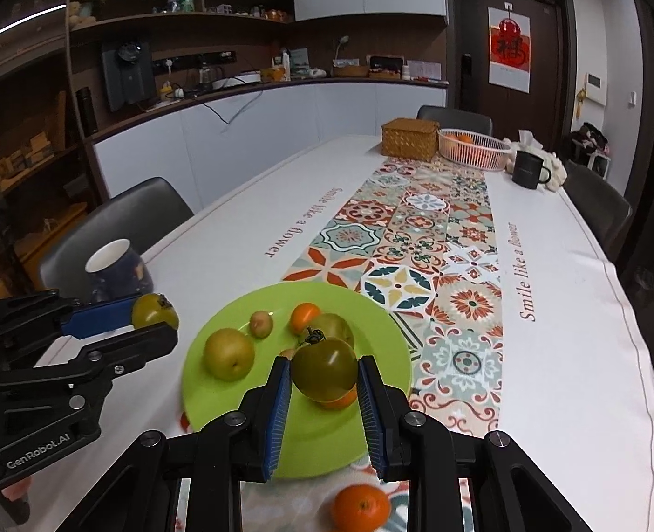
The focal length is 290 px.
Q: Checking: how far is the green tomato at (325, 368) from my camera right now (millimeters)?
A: ~102 millimeters
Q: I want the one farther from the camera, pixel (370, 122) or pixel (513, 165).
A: Pixel (370, 122)
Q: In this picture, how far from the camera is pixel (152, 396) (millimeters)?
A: ~240 millimeters
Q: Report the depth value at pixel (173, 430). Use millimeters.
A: ~212 millimeters
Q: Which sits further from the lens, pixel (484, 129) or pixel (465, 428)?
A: Pixel (484, 129)
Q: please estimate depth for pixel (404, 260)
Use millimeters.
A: ~399 millimeters
